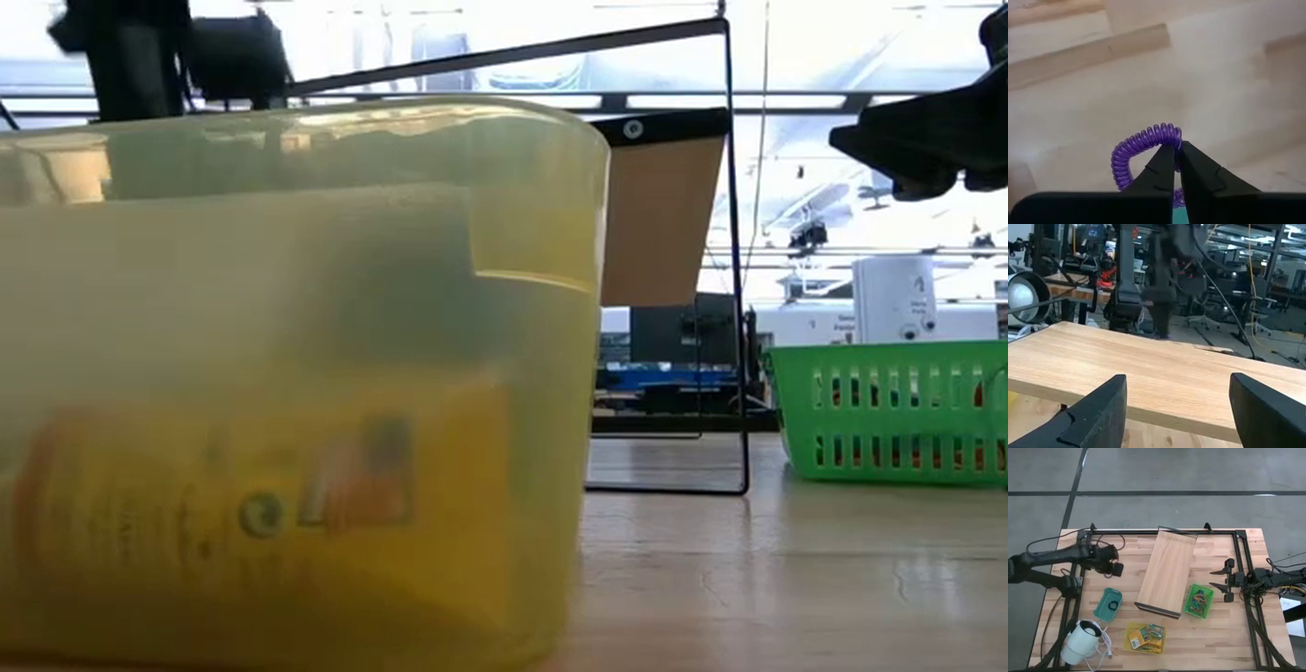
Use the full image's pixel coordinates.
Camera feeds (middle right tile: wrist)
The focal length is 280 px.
jaw tip to the long wooden board @ column 1168, row 373 distance: 0.19 m
